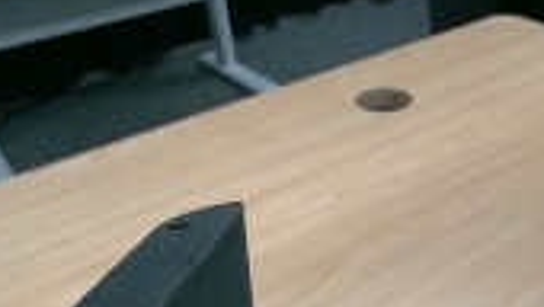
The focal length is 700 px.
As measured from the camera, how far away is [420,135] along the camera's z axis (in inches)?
21.42

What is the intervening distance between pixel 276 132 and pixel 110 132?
5.189ft

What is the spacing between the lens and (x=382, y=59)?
689mm

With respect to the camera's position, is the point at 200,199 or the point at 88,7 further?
the point at 88,7

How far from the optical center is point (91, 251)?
46.3 centimetres

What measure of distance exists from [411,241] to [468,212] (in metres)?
0.050

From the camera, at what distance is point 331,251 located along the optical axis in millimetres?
429

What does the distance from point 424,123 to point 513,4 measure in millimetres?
1160

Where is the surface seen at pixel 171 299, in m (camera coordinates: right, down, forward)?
(-0.011, 0.016, 0.079)

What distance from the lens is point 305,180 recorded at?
1.661 ft

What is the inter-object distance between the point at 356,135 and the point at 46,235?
0.760 ft

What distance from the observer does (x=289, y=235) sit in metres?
0.450

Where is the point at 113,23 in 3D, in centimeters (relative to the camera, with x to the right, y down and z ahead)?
(-47.0, -39.4, 240.1)

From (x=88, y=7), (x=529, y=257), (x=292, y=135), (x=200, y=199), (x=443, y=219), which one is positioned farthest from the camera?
(x=88, y=7)

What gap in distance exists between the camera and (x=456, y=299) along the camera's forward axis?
374mm

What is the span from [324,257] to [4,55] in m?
2.031

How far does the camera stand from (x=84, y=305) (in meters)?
0.079

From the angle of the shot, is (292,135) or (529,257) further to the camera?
(292,135)

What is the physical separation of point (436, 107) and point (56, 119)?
5.815ft

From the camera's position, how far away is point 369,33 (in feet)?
8.319

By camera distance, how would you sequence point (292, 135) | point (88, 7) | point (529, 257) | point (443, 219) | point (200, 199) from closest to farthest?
point (529, 257)
point (443, 219)
point (200, 199)
point (292, 135)
point (88, 7)

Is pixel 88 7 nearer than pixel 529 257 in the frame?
No

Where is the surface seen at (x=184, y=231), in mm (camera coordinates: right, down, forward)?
(-11, 11, 97)
